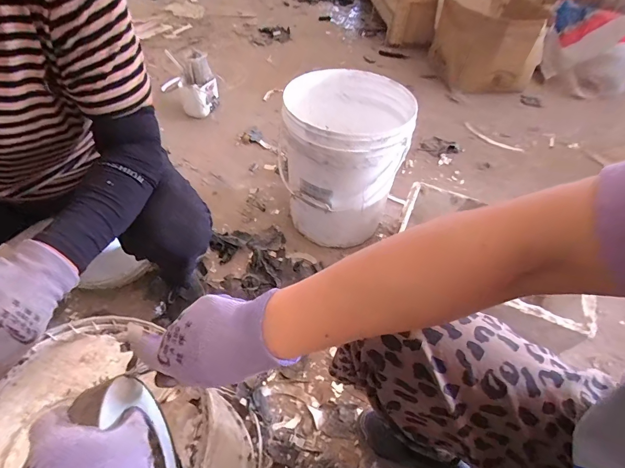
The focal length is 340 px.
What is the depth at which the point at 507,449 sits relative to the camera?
0.372 m

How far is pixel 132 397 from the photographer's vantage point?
12.40 inches

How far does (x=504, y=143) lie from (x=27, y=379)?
1.732 meters

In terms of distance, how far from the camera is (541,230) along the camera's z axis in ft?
0.654

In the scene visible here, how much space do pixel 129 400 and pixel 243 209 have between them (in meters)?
0.832

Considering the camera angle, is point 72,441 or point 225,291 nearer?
point 72,441

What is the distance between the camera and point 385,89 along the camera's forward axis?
94.2 cm

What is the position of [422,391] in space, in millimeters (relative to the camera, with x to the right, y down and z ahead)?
(116, 165, 361)

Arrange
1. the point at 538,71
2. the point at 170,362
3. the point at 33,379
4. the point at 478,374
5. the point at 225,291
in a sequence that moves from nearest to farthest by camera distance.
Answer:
the point at 170,362
the point at 478,374
the point at 33,379
the point at 225,291
the point at 538,71

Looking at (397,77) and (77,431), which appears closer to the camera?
(77,431)

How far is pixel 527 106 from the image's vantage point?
5.993 feet

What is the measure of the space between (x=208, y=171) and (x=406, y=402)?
3.419ft

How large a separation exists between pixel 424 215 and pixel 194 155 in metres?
0.837

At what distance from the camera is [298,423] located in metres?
0.727

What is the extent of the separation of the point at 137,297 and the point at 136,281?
0.044m

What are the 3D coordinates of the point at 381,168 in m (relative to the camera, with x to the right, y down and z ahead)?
(0.161, -0.152, 0.804)

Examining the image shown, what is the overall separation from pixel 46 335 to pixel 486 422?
518 mm

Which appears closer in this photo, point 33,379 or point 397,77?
point 33,379

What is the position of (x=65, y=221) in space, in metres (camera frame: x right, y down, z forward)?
(-0.275, -0.014, 0.384)

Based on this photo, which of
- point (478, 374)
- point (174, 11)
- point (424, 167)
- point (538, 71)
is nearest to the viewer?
point (478, 374)

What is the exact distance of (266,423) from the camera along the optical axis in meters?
0.724

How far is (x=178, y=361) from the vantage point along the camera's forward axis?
29.3cm

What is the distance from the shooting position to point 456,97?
191.7cm
